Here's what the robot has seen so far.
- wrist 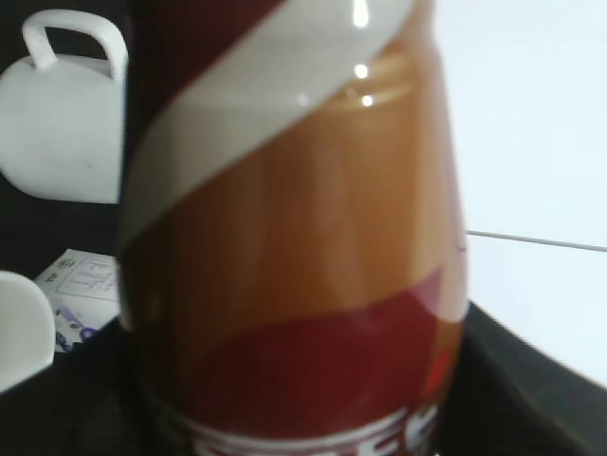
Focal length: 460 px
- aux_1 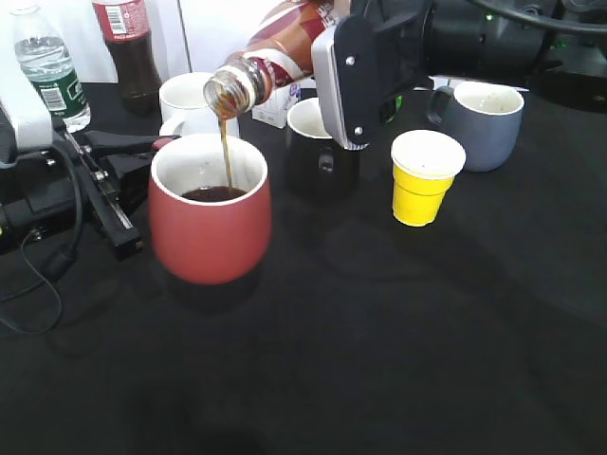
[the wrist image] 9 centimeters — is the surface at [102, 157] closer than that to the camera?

no

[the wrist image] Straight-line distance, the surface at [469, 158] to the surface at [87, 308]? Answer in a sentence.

Going straight from the surface at [469, 158] to the surface at [87, 308] covers 21.8 centimeters.

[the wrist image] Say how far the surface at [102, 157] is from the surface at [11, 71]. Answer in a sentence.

The estimated distance from the surface at [11, 71] to the surface at [102, 157] is 5.8 centimeters.

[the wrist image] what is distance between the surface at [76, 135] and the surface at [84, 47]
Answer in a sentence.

Between the surface at [76, 135] and the surface at [84, 47], the distance is 5.8 centimeters.

